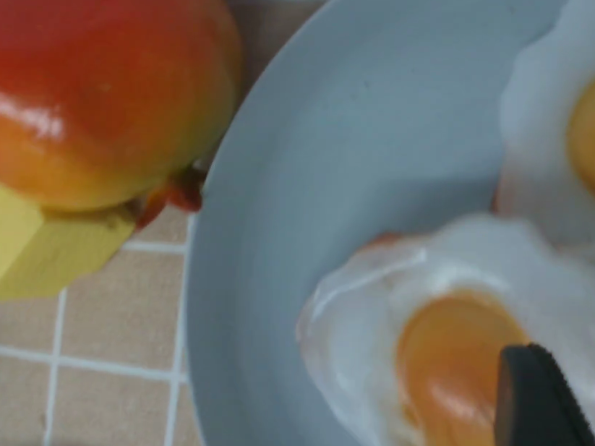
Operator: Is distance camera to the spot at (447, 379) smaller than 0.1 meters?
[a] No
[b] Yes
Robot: [a]
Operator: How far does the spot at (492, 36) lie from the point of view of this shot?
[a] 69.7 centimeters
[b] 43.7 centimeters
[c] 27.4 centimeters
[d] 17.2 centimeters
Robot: [d]
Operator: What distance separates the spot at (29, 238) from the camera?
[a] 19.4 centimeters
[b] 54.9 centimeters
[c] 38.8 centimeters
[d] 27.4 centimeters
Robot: [a]
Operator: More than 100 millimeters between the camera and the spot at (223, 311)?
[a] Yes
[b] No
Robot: [a]
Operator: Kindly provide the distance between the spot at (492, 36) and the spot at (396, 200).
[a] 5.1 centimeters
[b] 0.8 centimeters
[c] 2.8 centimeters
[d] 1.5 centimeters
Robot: [a]
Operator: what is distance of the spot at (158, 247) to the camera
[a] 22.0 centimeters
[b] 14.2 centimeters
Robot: [a]
